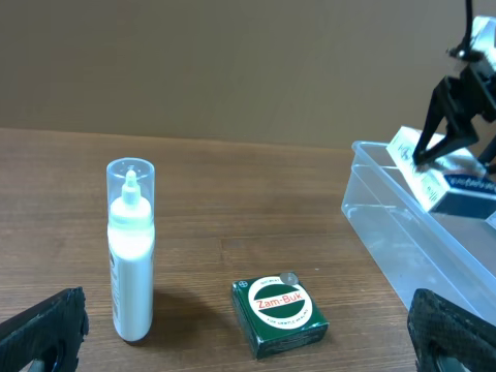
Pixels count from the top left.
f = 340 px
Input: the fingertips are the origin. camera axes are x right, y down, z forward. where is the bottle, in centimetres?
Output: -7.2, -4.3, 11.0
